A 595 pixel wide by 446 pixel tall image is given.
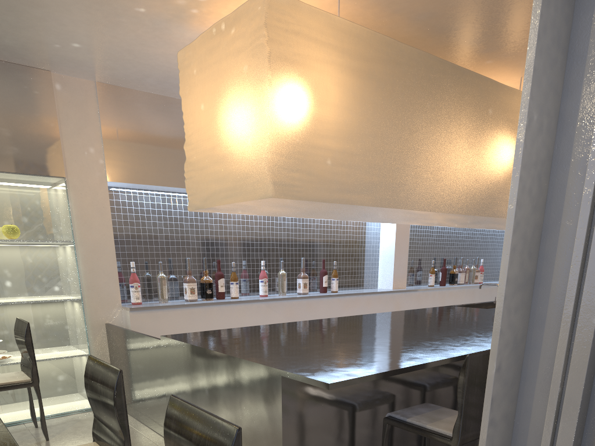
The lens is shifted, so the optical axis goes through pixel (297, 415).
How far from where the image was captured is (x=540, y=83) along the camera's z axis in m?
0.51

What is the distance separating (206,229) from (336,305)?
79cm

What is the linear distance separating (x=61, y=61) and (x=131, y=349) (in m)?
0.95

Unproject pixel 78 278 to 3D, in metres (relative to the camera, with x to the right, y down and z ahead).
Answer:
(-0.85, -0.53, 1.86)

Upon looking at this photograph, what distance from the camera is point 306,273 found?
2.72 m

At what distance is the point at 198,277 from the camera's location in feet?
7.59

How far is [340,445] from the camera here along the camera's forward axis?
1253 millimetres

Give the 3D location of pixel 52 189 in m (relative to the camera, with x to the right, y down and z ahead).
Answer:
(-0.89, -0.82, 1.74)

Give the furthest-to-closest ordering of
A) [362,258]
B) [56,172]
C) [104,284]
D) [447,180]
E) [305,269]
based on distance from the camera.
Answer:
[362,258], [305,269], [104,284], [56,172], [447,180]

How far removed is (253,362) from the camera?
115 cm

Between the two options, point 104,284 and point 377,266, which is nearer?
point 104,284

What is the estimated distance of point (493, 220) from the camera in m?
2.51

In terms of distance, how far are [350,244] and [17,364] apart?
6.34ft

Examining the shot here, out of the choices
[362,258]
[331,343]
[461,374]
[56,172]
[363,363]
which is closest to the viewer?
[461,374]

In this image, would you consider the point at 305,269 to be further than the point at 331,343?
Yes

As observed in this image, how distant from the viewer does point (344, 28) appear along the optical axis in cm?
117

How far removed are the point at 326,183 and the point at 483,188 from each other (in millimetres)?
738

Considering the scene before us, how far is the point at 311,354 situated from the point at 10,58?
4.66 ft

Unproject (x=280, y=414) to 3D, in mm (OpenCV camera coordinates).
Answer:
(-38, 0, 1104)

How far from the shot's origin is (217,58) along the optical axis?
1.22m

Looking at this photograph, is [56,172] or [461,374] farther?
[56,172]

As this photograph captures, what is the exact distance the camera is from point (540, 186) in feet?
1.85

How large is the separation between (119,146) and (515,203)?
179cm
